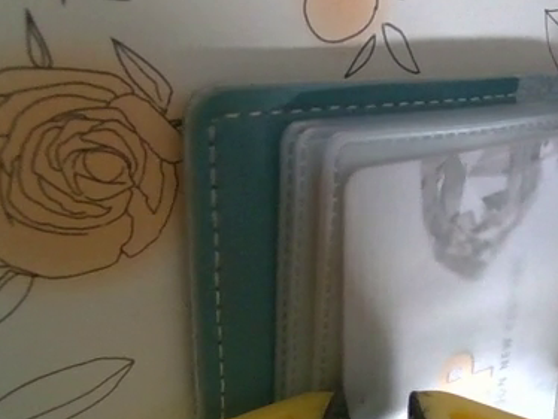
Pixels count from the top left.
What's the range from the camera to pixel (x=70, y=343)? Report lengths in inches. It's 3.1 inches away.
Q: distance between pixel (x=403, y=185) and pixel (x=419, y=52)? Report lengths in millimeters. It comes to 25 millimeters.
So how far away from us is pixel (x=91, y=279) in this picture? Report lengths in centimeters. 7.8 centimeters from the camera.
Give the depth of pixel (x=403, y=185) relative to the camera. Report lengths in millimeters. Looks like 81 millimeters.
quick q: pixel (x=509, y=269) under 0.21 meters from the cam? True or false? True.
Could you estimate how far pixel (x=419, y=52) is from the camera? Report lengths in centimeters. Pixel (x=419, y=52) sits about 9.1 centimeters away.
